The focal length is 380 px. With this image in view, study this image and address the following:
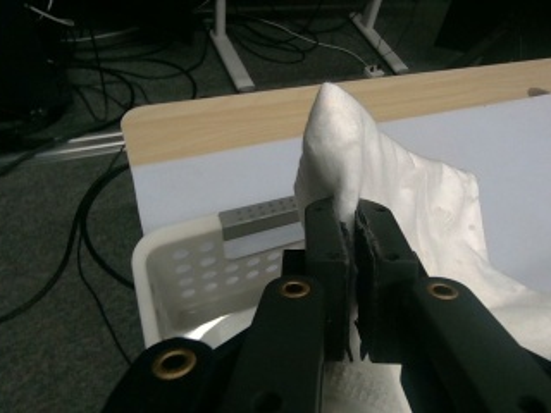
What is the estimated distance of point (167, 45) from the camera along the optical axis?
155.5 cm

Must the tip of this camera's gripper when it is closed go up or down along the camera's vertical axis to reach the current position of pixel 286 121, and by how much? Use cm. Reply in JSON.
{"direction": "up", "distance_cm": 10.0}

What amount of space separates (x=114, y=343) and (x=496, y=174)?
2.883 ft

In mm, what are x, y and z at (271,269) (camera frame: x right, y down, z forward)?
(-2, 43, 258)

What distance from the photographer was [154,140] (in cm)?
36.9

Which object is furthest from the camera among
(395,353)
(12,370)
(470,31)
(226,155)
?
(470,31)

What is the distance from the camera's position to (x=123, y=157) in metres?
1.218

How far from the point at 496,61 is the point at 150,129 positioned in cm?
162.4

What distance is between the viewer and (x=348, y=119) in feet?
0.384

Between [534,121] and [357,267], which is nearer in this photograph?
[357,267]

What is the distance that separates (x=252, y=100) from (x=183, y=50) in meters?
1.285

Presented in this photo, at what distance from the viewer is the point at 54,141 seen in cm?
119.8

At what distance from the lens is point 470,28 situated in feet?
4.744

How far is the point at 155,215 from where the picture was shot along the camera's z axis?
29.6cm

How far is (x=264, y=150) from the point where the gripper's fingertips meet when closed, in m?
0.244

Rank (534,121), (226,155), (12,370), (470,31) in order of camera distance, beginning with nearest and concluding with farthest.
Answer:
1. (226,155)
2. (534,121)
3. (12,370)
4. (470,31)

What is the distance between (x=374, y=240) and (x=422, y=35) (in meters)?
2.104

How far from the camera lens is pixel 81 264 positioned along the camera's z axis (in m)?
1.006

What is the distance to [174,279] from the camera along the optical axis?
0.223m

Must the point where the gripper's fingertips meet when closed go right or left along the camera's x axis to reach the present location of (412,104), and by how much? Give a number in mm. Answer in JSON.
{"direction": "right", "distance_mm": 151}

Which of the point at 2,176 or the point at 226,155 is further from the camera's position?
the point at 2,176

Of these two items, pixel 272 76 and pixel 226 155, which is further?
pixel 272 76

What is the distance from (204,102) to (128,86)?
1126 millimetres

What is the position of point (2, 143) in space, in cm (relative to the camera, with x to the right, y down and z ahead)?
(-78.9, -18.3, 116.4)

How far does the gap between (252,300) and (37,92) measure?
1.206 metres

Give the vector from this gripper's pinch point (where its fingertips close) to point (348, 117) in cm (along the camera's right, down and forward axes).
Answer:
(0.3, -3.6, 0.5)

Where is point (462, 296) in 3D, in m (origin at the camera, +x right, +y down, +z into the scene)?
(0.035, 0.017, 0.067)
